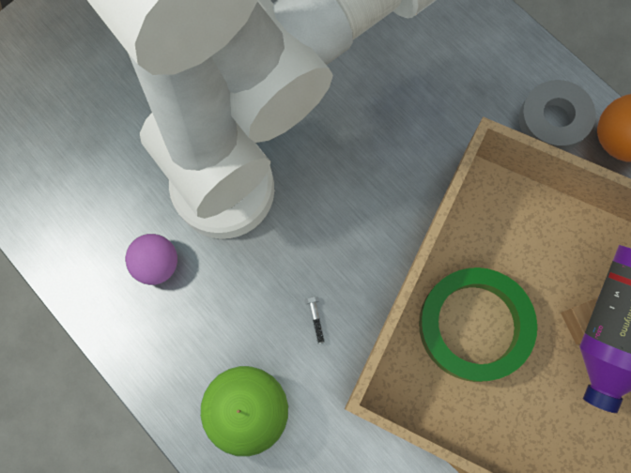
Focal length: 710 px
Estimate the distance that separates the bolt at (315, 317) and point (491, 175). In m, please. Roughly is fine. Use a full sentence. The segment joining the bolt at (315, 317) and point (491, 175) has a length of 0.23 m.
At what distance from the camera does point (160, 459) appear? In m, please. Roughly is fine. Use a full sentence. Measured from the camera, point (160, 459) is 1.29 m away.
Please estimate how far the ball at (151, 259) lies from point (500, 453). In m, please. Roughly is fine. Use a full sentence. A straight line from the ball at (151, 259) to point (500, 453) would be 0.38 m long.
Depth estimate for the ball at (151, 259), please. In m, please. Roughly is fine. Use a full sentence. Seen from the camera, the ball at (151, 259) lies at a depth of 0.68 m.
